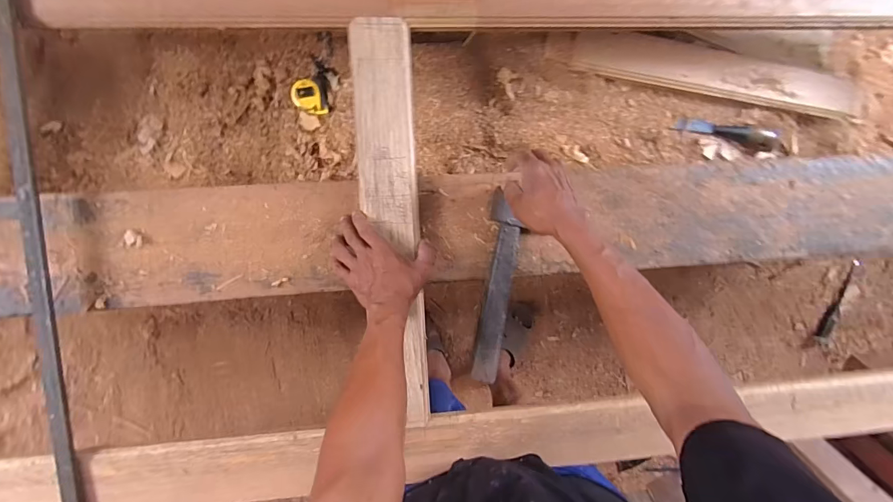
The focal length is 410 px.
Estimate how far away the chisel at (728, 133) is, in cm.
83.2
